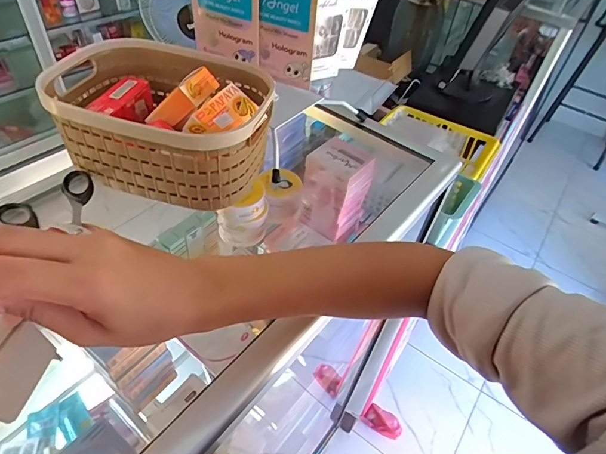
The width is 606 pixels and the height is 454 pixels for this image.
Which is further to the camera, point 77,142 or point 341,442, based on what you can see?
point 341,442

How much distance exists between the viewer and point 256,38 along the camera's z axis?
430 millimetres

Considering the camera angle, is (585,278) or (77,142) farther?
(585,278)

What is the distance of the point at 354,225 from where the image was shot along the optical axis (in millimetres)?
701

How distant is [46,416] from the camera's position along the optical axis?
2.172 ft

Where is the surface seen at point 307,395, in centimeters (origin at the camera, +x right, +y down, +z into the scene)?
(1.3, 53.8, 131.4)

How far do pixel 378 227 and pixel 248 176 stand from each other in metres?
0.365

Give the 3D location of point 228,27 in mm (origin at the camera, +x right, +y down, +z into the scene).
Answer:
(-79, -212, 432)

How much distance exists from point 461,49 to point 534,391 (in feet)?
2.905

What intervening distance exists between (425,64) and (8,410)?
129.1cm

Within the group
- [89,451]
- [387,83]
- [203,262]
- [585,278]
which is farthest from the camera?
[585,278]

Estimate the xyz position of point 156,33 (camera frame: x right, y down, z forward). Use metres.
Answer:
(-0.541, -0.716, 1.500)

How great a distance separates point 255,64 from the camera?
0.453 metres

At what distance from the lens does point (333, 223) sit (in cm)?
64.6

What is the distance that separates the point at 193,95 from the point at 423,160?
0.301 metres

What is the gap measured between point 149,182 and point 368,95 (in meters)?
0.685

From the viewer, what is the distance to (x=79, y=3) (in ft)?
5.379

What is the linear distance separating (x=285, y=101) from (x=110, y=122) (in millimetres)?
255

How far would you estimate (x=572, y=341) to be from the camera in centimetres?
24.6

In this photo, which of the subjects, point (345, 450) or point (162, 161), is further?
point (345, 450)

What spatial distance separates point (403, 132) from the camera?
0.940 metres

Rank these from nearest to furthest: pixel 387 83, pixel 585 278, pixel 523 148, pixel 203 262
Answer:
1. pixel 203 262
2. pixel 387 83
3. pixel 585 278
4. pixel 523 148

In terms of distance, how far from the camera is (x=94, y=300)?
20.3 centimetres
